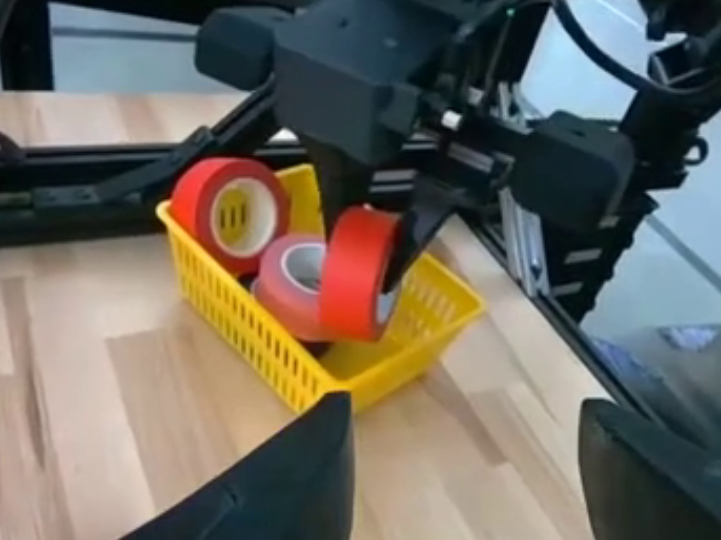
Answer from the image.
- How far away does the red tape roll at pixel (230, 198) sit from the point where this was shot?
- around 34.0 cm
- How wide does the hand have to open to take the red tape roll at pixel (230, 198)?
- around 5.3 cm
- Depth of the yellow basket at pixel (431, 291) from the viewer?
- around 37.0 cm
